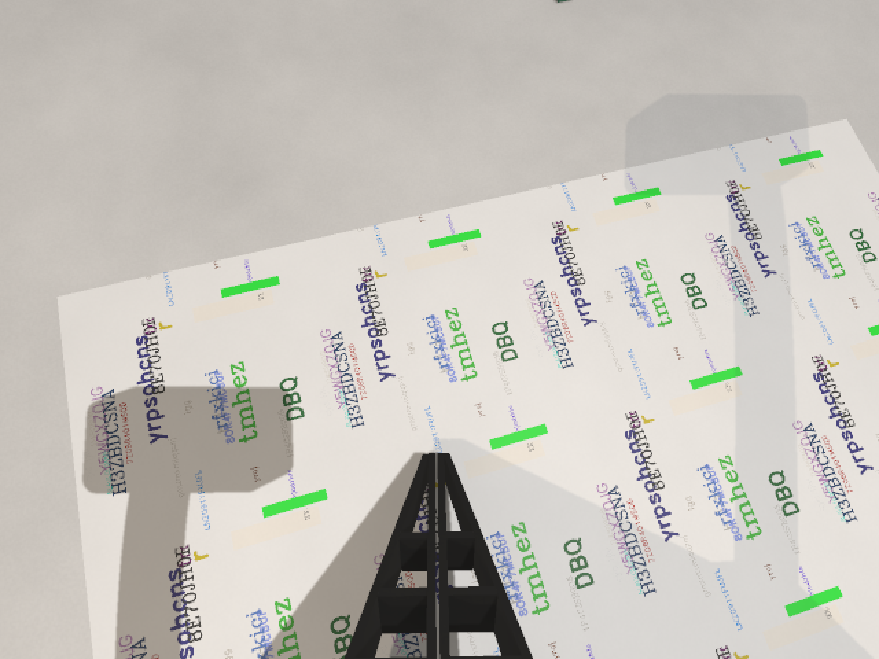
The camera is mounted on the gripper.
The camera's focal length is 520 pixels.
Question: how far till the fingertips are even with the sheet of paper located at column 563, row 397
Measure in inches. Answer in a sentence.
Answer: Looking down the gripper's axis, the fingertips are behind the sheet of paper located at column 563, row 397 by 0.8 inches.

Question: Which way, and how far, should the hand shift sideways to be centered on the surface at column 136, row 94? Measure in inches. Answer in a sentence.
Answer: The left/right gap between the gripper fingers and the surface at column 136, row 94 measures 4.2 inches left.

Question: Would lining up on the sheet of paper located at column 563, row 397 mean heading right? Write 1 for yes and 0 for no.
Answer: 1

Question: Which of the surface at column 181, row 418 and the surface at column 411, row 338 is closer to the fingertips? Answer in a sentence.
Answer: Of the two candidates, the surface at column 411, row 338 and the surface at column 181, row 418, the one nearest the TCP is the surface at column 411, row 338.

